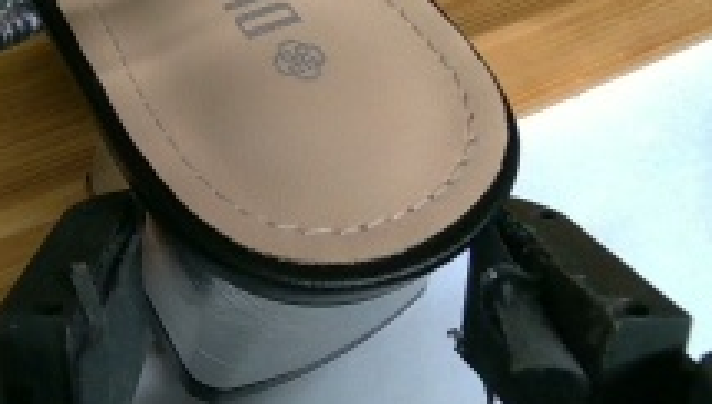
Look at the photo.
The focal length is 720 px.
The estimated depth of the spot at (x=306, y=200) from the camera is 8.0 cm.
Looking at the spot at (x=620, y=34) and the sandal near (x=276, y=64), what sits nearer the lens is the sandal near (x=276, y=64).
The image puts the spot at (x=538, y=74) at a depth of 17.6 cm.
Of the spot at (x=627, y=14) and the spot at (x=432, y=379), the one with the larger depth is the spot at (x=627, y=14).
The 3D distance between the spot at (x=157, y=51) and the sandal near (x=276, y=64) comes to 1.5 cm.
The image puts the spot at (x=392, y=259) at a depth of 7.8 cm.
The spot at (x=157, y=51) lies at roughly 8.9 cm from the camera.
